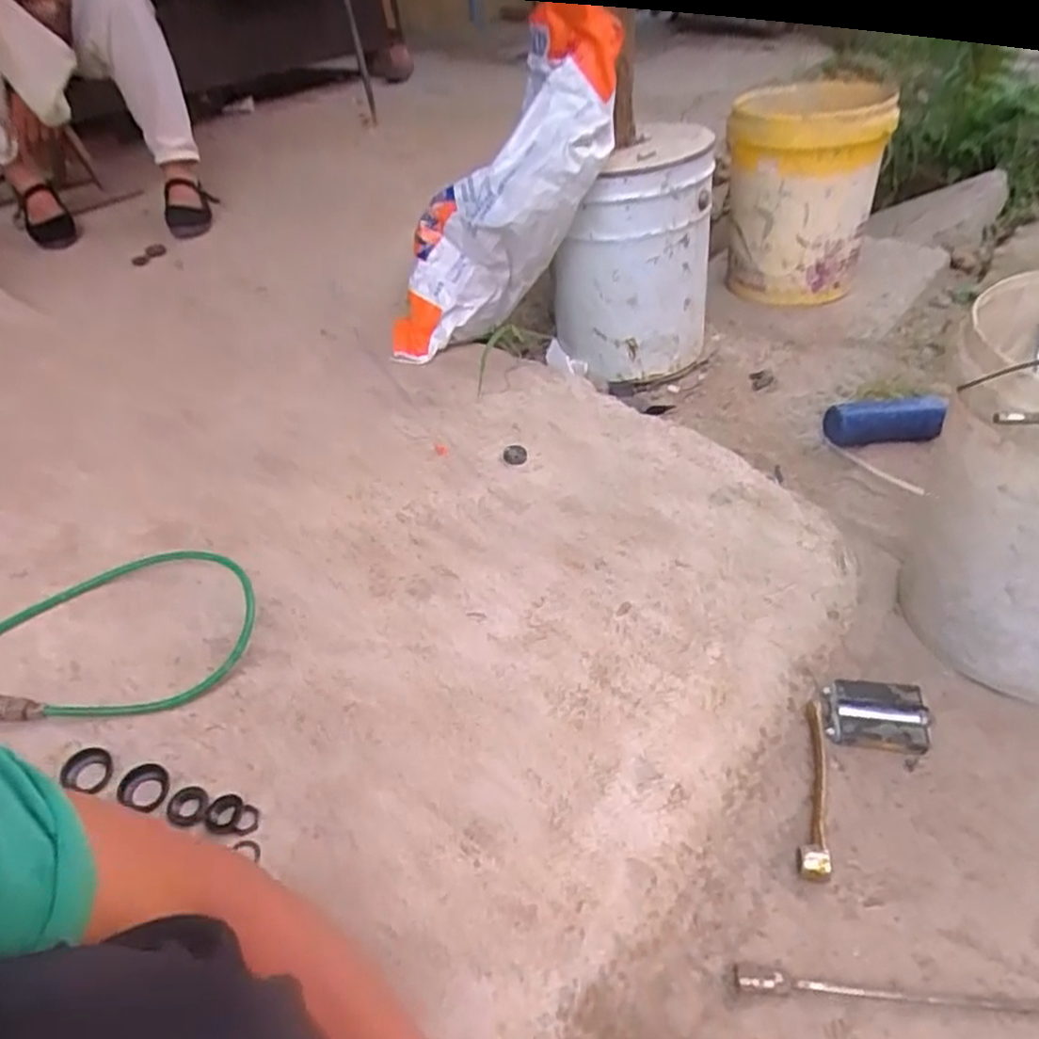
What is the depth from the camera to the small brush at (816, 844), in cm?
71.7
